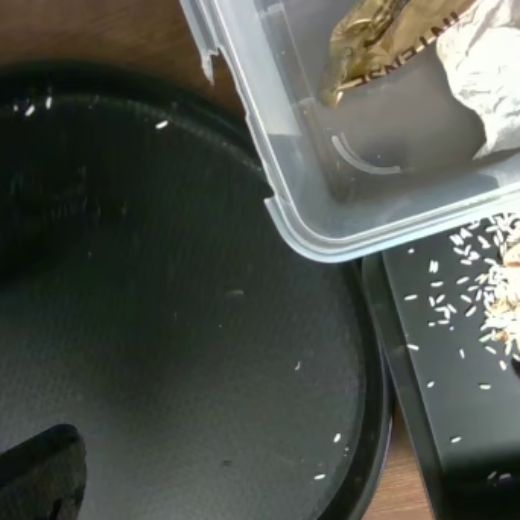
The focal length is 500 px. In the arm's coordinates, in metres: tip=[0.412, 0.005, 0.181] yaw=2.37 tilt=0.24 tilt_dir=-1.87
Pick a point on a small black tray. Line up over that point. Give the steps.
Small black tray: at (494, 511)
Spot straight below the gripper: (355, 269)
Error right in the picture ≈ 0.084 m
Error up in the picture ≈ -0.142 m
Picture right, in the arm's axes = (cos(yaw), sin(yaw)) = (cos(2.37), sin(2.37)) = (-0.717, 0.697)
Picture up, in the arm's axes = (-sin(yaw), cos(yaw)) = (-0.697, -0.717)
Move = error right · picture right + error up · picture up = 0.084 · (-0.717, 0.697) + (-0.142) · (-0.697, -0.717) = (0.039, 0.160) m
Goal = tip + move = (0.412, 0.005) + (0.039, 0.160) = (0.451, 0.165) m
Length of the move = √(0.039² + 0.160²) = 0.165 m
Lined up before moving (within 0.02 m)? 0.165 ≥ 0.02, so no
